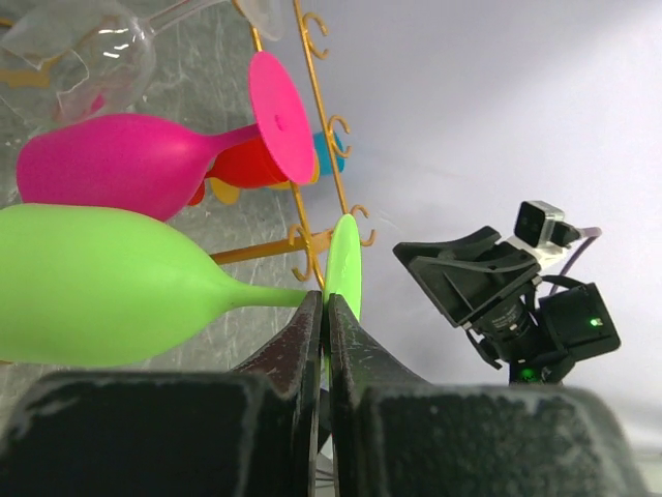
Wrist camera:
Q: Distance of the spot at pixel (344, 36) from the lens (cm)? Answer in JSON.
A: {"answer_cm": 83.4}
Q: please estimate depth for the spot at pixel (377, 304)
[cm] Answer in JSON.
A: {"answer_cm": 87.3}
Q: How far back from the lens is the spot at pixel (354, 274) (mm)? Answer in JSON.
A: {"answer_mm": 189}
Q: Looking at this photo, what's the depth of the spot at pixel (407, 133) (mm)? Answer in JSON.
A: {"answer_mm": 803}
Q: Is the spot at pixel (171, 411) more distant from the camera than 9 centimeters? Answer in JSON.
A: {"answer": false}
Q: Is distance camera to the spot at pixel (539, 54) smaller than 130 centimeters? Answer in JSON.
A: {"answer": true}
